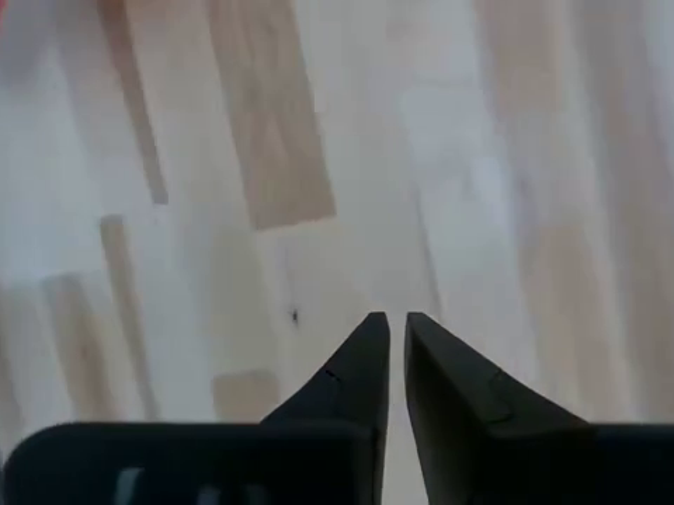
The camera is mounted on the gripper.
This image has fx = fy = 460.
Distance between the surface at (x=52, y=420) and the surface at (x=219, y=35) please
(in cm) Round it.
=> The Euclidean distance from the surface at (x=52, y=420) to the surface at (x=219, y=35) measures 23 cm.
Now find how far the surface at (x=275, y=254) is from the surface at (x=489, y=244). (in cm) Round it.
=> Between the surface at (x=489, y=244) and the surface at (x=275, y=254), the distance is 11 cm.
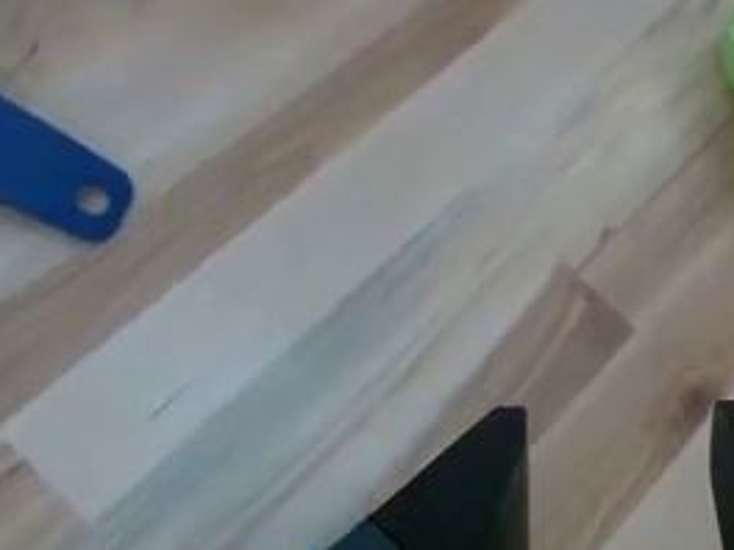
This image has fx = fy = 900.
Distance between the surface at (x=4, y=4) and the surface at (x=540, y=184) please
(in cm) Round it.
=> The Euclidean distance from the surface at (x=4, y=4) to the surface at (x=540, y=184) measures 21 cm.
Now find how far the surface at (x=109, y=201) is from the surface at (x=73, y=248). (in cm) Round it.
=> Between the surface at (x=73, y=248) and the surface at (x=109, y=201), the distance is 2 cm.
